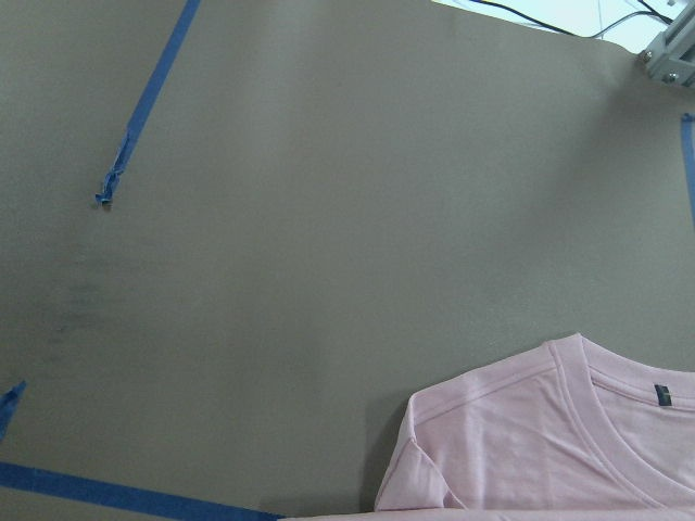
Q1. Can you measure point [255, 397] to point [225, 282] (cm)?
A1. 6.8 centimetres.

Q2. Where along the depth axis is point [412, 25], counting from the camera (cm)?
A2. 40.6 centimetres.

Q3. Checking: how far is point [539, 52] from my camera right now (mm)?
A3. 416 millimetres.

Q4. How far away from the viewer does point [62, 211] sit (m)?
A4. 0.294 metres.

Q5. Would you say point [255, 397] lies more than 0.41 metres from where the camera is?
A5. No.

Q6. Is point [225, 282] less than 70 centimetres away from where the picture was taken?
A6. Yes.

